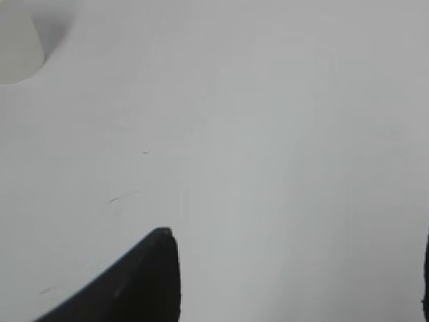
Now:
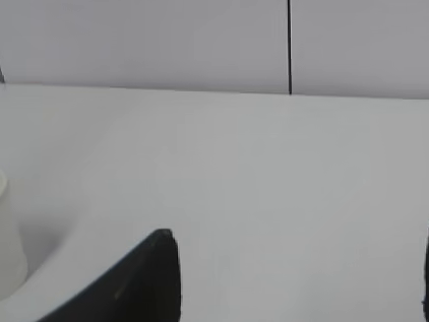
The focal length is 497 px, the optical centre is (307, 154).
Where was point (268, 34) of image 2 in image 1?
out of view
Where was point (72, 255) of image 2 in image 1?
[81, 43]
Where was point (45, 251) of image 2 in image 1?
[55, 39]
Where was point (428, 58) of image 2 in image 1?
out of view
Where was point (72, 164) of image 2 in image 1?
out of view
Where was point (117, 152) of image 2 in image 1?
out of view
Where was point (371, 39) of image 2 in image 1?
out of view
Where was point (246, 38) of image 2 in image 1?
out of view
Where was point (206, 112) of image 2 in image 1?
out of view
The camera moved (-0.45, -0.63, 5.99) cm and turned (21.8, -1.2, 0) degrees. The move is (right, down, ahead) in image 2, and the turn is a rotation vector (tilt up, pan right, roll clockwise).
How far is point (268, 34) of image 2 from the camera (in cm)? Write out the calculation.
Match in image 1: out of view, so can't triangulate
Estimated depth ≈ 64.8 cm
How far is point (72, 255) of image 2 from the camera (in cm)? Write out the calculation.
Match in image 1: (81, 43)
Lens distortion: small
Without the rotation = (81, 43) rotated by (-21.8, 1.2, 0) degrees = (96, 235)
Shift in x = 96 − 72 = 24 px
Pixels from centre = 96 − 307 = -211 px
Depth = (focal length × move right − pixels from centre × move ahead) ÷ shift = (497 × (-0.45) − (-211) × 5.99) ÷ 24 = (-223.65 − (-1263.89)) ÷ 24 = 1040.24 ÷ 24 = 43.3 cm
